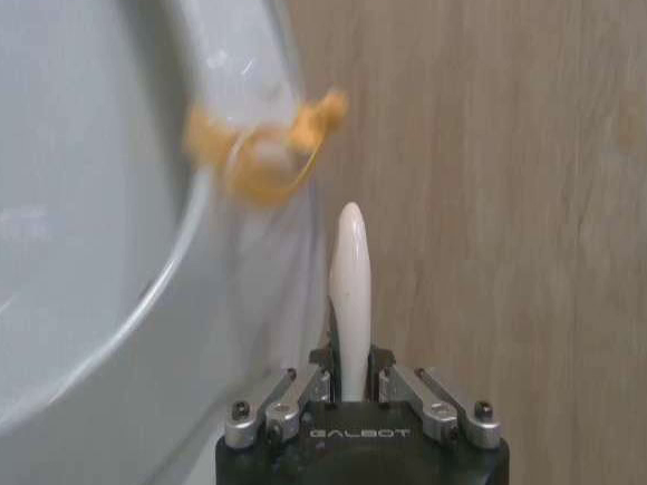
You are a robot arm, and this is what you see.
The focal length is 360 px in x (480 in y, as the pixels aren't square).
Give me the range from the camera to the surface at x=536, y=48.
a) 29.8 inches
b) 15.9 inches
c) 56.0 inches
=> b
The surface at x=518, y=170 or the surface at x=332, y=362: which one is farther away from the camera?
a) the surface at x=332, y=362
b) the surface at x=518, y=170
=> b
What distance is the surface at x=287, y=453 from the camera at?
a) 4.8 inches
b) 6.9 inches
=> a
Estimate the true distance between the surface at x=518, y=170 and the surface at x=298, y=122.
a) 11.8 inches
b) 118.9 inches
c) 55.1 inches
d) 25.6 inches
=> a
depth of the surface at x=511, y=371
a) 10.2 inches
b) 17.0 inches
c) 6.1 inches
=> b
Length of the straight line joining the surface at x=287, y=453 and the surface at x=332, y=362?
a) 0.5 inches
b) 2.5 inches
c) 0.2 inches
d) 1.1 inches
=> b
